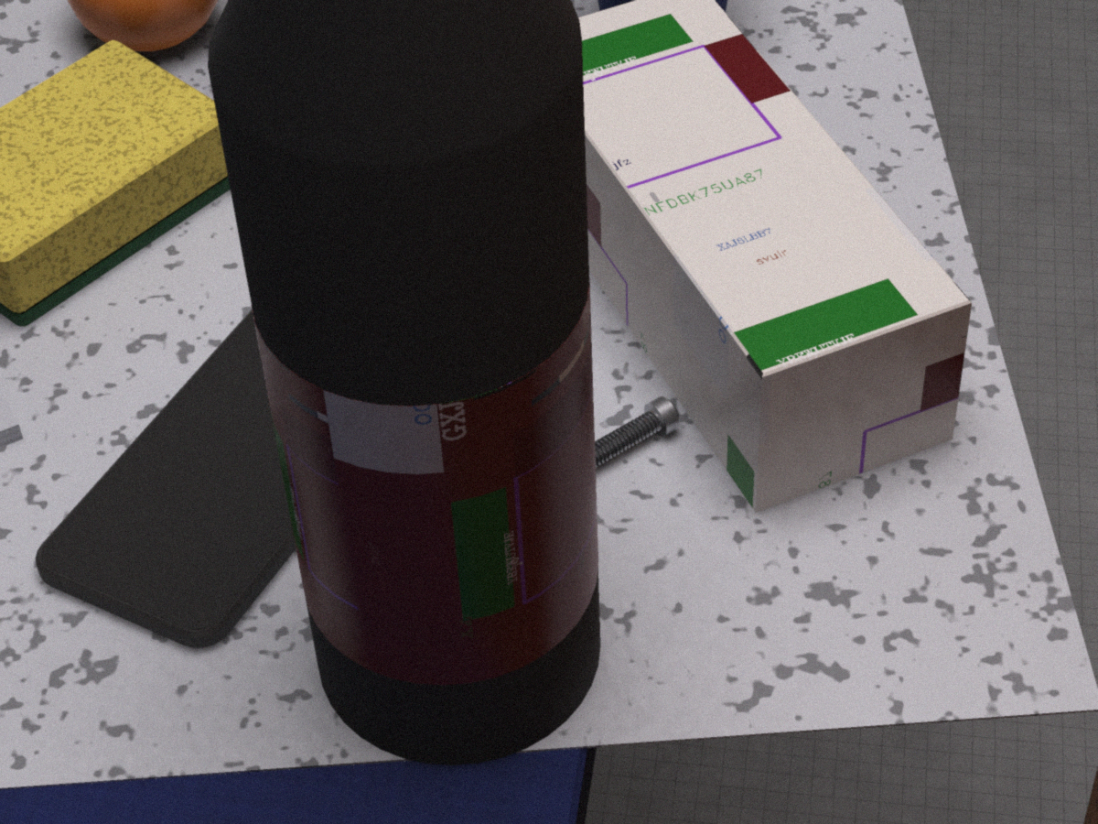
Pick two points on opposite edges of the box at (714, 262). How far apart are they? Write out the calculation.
Actual span ~ 9.8 cm
Edges: (626, 323), (854, 167)
Span in pixels = sqrt((854 - 626)**2 + (323 - 167)**2) = 276 px
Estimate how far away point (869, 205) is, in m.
0.730
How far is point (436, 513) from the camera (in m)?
0.579
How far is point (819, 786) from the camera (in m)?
1.588
